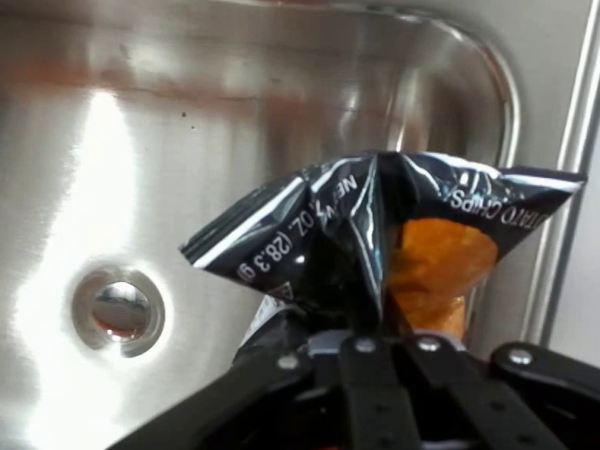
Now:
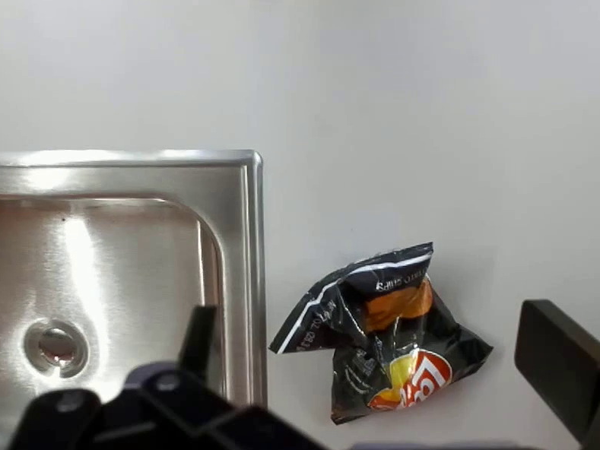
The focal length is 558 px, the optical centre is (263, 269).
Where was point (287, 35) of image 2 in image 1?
out of view
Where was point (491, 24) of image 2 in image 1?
out of view
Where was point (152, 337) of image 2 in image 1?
hidden
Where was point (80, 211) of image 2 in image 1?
[215, 113]
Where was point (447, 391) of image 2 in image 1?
out of view
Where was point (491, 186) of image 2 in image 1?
out of view
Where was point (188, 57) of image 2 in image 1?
out of view
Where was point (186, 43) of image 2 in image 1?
out of view
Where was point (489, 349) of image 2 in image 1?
out of view
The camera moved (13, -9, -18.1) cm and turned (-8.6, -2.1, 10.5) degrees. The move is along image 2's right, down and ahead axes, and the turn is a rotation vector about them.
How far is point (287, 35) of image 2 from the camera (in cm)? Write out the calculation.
Same point in image 1: out of view, so can't triangulate
Depth ≈ 36.2 cm
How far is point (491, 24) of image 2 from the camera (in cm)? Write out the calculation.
Same point in image 1: out of view, so can't triangulate
Depth ≈ 34.7 cm
